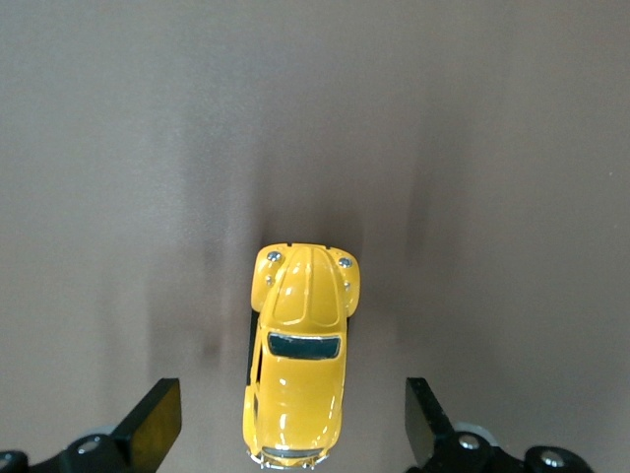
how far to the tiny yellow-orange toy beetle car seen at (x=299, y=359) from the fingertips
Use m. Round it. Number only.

0.02

